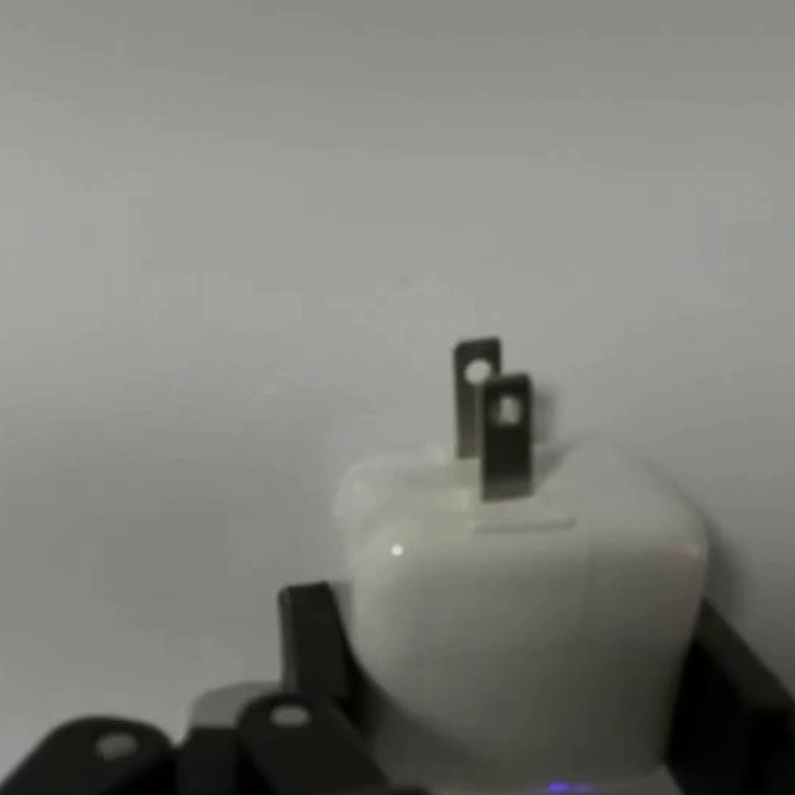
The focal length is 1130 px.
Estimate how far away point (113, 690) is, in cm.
18.8
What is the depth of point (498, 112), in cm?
17.1
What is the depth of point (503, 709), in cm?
14.9
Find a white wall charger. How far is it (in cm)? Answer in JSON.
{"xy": [525, 548], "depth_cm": 13.9}
